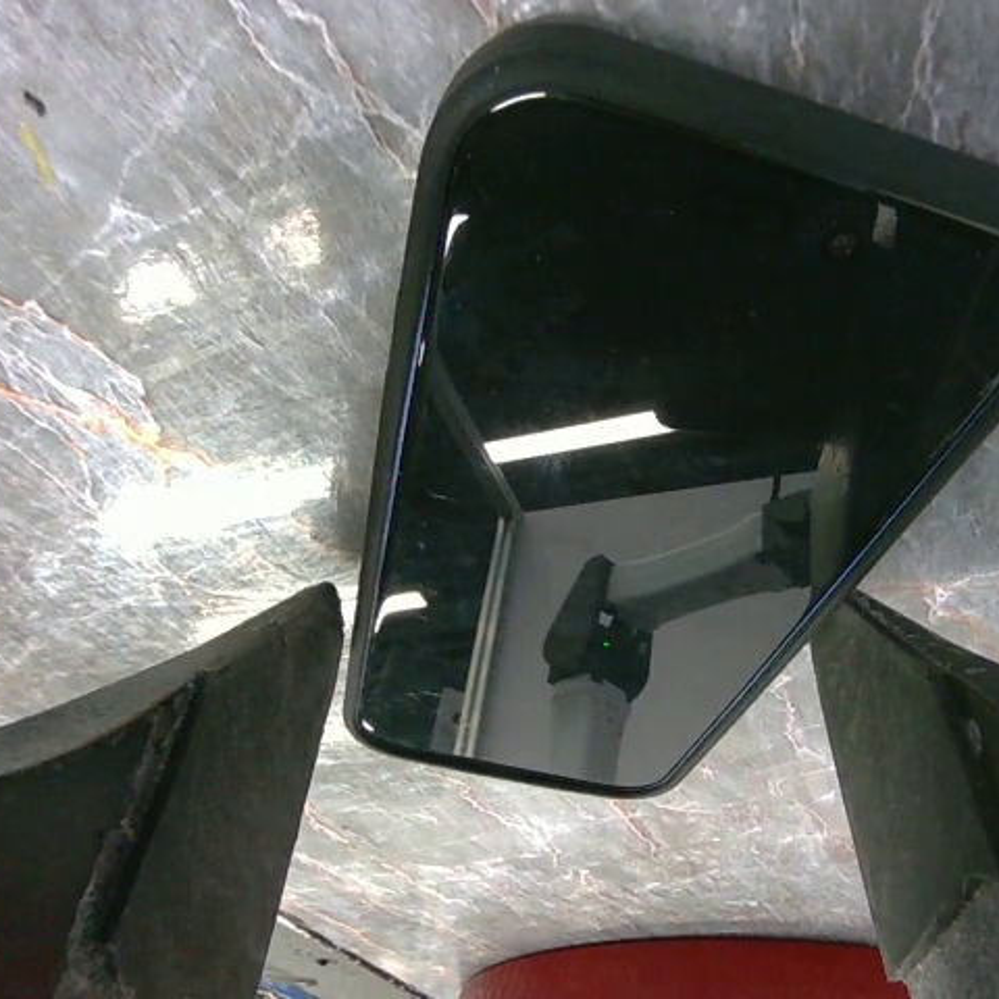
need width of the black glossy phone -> 7.6cm
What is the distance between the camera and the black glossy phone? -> 9.6cm
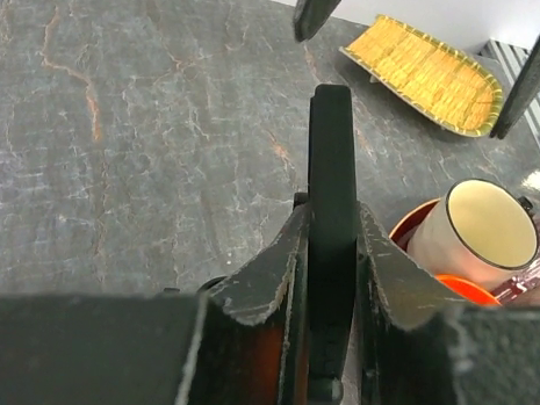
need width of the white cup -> 8.1cm
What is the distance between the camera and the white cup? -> 38.6cm
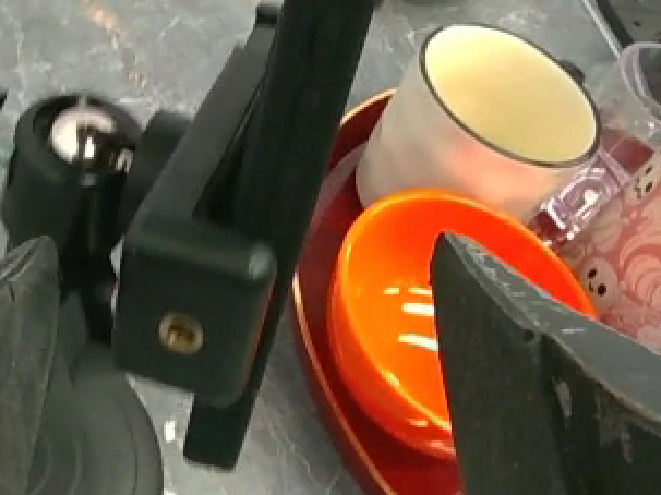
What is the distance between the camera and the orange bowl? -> 34.6cm
